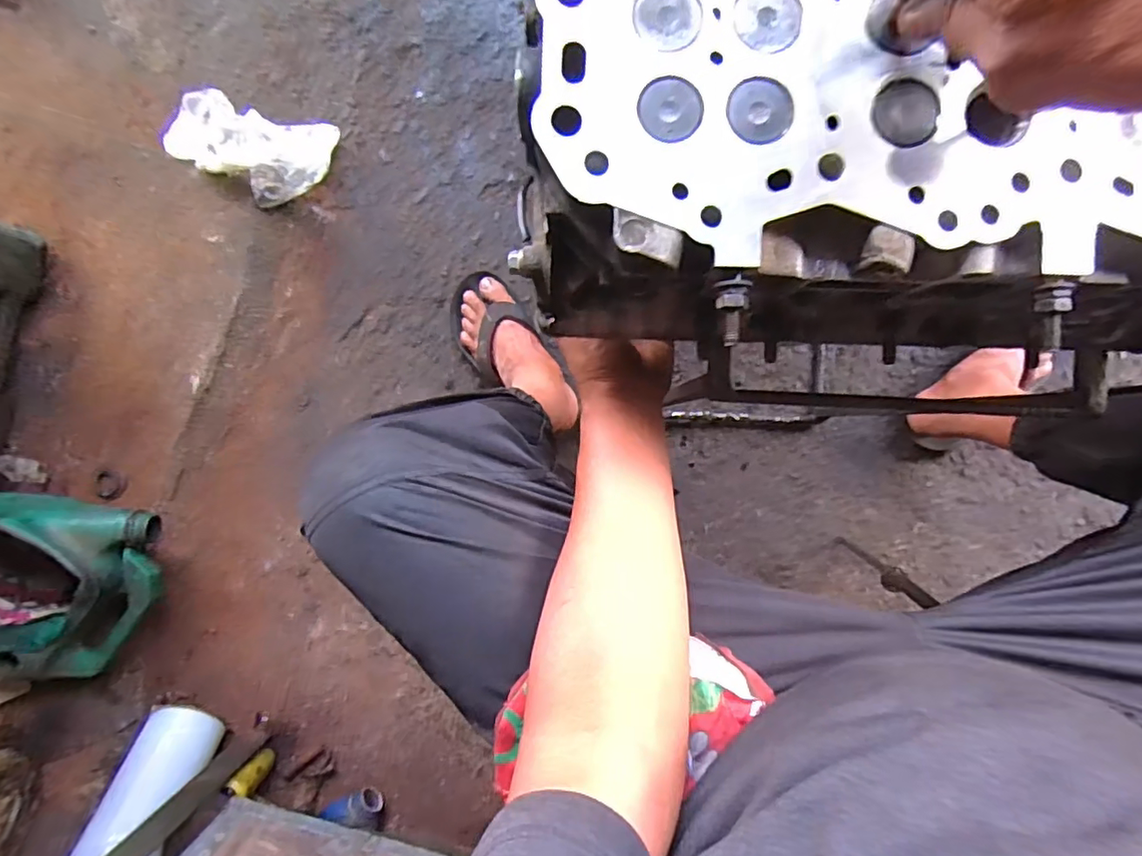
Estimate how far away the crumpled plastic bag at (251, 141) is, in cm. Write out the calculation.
Edges: (166, 125), (326, 174)
Actual size ≈ 23.3 cm
Apparent size = √((326 - 166)² + (174 - 125)²) = 167 px
Focal length ≈ 560 px
Distance = focal length × actual size / apparent size = 560 × 23.3 / 167 = 78.1 cm
